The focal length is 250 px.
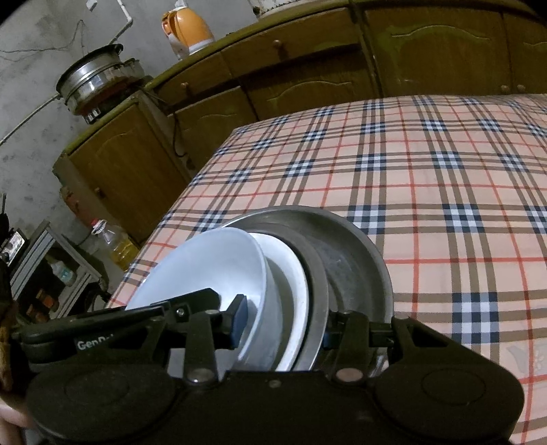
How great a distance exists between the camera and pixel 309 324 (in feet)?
0.354

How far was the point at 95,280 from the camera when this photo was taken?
3.706ft

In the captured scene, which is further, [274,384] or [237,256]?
[237,256]

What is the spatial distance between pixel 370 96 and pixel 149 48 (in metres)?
1.336

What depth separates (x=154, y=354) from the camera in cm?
6.3

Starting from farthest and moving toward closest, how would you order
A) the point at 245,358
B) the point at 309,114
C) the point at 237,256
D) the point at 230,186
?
the point at 309,114, the point at 230,186, the point at 237,256, the point at 245,358

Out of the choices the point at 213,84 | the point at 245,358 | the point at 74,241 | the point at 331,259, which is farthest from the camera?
the point at 74,241

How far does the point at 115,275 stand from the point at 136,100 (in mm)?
934

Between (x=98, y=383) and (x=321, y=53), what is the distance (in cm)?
71.4

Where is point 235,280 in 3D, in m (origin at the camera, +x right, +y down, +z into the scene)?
(-0.025, 0.027, 0.161)

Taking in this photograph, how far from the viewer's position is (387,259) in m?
0.206

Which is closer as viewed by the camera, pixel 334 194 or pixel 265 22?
pixel 334 194

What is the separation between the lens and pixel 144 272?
30.3 cm

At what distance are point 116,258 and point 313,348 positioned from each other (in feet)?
3.932

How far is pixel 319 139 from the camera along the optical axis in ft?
1.294

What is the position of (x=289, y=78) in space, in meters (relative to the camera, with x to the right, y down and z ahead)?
(0.043, -0.448, 0.609)

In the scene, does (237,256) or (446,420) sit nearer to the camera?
(446,420)

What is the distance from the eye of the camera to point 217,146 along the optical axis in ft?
2.912

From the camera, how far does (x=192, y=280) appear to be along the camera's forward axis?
0.172 m

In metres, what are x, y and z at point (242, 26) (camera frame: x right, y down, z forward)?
(-0.148, -0.984, 0.871)

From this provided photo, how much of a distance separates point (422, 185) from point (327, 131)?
0.215 meters

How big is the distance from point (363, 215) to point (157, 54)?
154.7cm

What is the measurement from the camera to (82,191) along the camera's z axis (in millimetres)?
968
